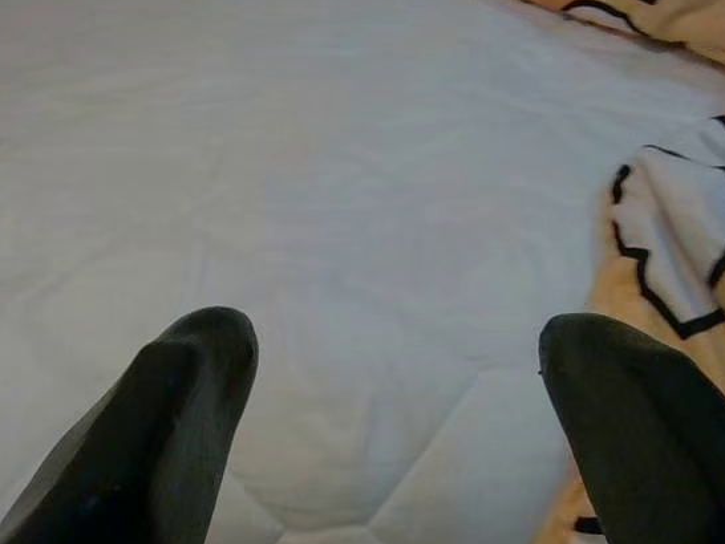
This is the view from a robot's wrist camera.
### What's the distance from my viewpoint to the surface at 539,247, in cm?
28.2 cm

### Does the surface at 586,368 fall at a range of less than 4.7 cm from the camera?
no

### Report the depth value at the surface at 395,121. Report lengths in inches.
15.7 in

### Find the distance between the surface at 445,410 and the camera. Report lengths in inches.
9.5 in

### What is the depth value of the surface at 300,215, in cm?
33.7 cm

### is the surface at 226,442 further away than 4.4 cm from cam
yes

